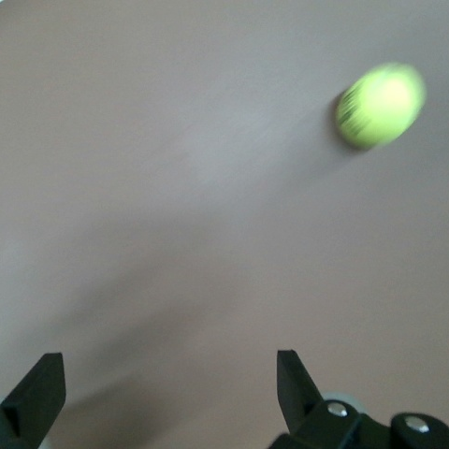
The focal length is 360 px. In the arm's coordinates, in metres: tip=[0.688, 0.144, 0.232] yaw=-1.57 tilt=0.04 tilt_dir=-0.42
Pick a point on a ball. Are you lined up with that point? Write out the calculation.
Ball: at (381, 105)
Spot straight below the gripper: (179, 264)
Gap right in the image ≈ 0.189 m
Gap up in the image ≈ 0.156 m
Image right, in the arm's axes = (cos(yaw), sin(yaw)) = (cos(-1.57), sin(-1.57)) = (0.001, -1.000)
Image up, in the arm's axes = (-sin(yaw), cos(yaw)) = (1.000, 0.001)
Move = gap right · image right + gap up · image up = 0.189 · (0.001, -1.000) + 0.156 · (1.000, 0.001) = (0.156, -0.189) m
Goal = tip + move = (0.688, 0.144) + (0.156, -0.189) = (0.844, -0.045) m
Length of the move = √(0.156² + (-0.189)²) = 0.245 m
Lined up (within 0.02 m)? 0.245 ≥ 0.02, so no
